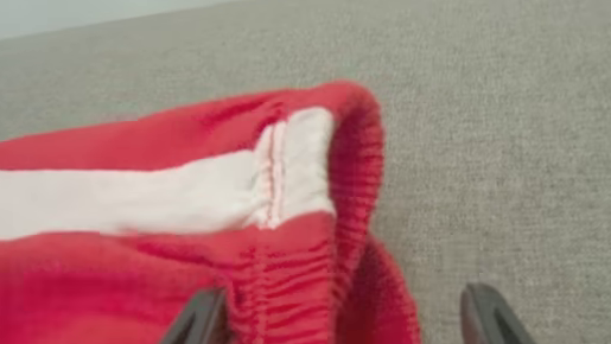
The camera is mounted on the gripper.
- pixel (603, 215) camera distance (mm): 142
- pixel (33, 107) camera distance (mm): 271
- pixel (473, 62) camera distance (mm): 223
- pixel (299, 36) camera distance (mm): 284
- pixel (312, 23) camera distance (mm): 295
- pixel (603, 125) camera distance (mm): 172
